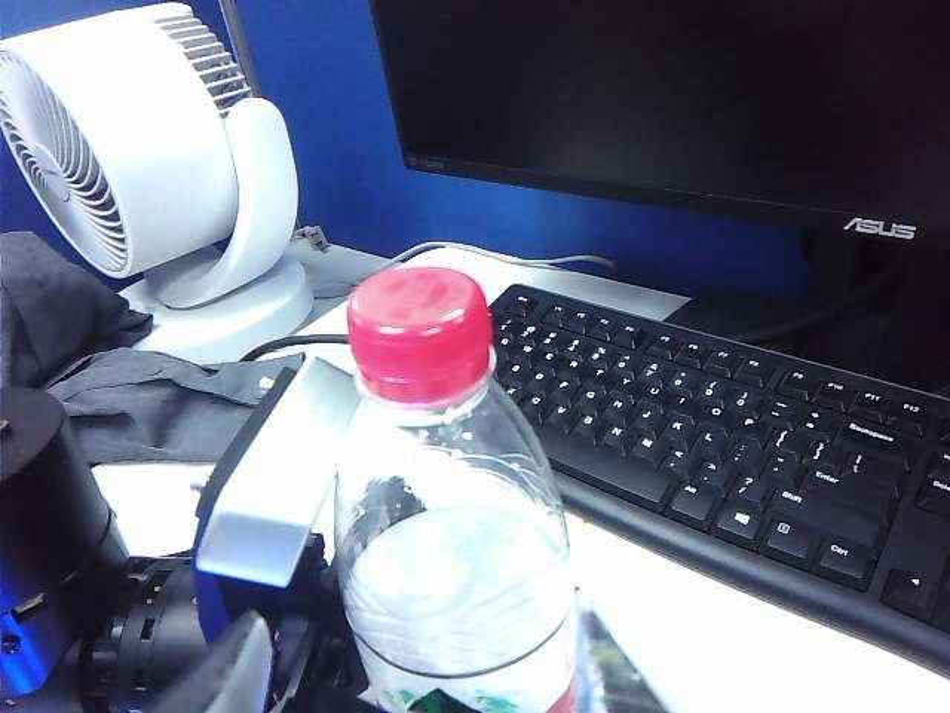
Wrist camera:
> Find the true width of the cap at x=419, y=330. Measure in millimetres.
35 millimetres
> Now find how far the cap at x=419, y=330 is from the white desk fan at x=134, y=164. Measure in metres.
0.420 metres
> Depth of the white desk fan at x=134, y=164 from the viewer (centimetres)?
48.0 centimetres
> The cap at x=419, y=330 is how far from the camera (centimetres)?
15.5 centimetres
